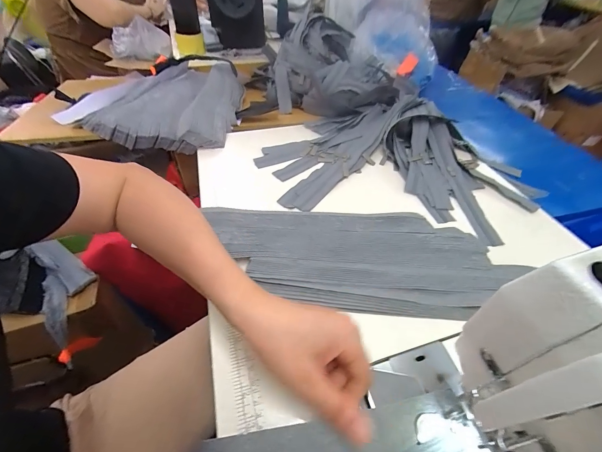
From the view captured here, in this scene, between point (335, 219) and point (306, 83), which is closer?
point (335, 219)

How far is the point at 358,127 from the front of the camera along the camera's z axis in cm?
59.0

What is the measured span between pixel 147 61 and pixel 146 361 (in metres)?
0.894

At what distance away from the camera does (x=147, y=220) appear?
0.936 feet

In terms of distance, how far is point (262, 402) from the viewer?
0.265 meters

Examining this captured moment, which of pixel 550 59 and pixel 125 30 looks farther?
pixel 550 59

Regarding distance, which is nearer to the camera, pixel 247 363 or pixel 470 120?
pixel 247 363

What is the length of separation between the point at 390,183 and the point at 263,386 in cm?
37.0

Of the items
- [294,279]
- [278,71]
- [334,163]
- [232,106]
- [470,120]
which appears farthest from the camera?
[470,120]

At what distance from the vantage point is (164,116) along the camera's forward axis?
561 millimetres

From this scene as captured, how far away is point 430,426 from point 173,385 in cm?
37.7

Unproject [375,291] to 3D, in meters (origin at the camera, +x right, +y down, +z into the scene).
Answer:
(0.089, 0.077, 0.328)

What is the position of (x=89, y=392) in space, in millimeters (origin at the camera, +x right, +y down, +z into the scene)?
(-306, 241, 421)

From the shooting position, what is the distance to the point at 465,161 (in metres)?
0.529

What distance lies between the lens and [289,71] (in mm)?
651

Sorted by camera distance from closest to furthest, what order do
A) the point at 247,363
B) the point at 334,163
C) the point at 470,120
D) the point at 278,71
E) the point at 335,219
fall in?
the point at 247,363 < the point at 335,219 < the point at 334,163 < the point at 278,71 < the point at 470,120

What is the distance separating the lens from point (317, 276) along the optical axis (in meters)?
0.337

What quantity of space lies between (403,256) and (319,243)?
0.109 meters

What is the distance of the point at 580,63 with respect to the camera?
167.4 centimetres

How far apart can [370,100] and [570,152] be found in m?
0.569

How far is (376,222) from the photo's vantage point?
1.280 ft

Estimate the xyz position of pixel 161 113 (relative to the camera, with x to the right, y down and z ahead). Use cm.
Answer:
(-28.1, -22.8, 57.0)

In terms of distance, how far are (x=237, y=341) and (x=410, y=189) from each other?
354 millimetres
